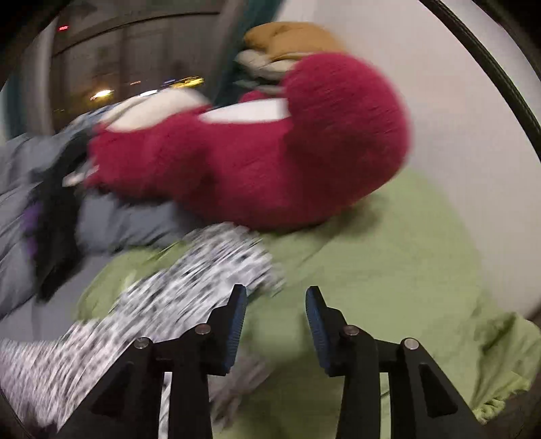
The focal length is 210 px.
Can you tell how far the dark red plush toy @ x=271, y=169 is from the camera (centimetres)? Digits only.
23.6
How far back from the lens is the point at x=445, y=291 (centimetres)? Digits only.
16.3
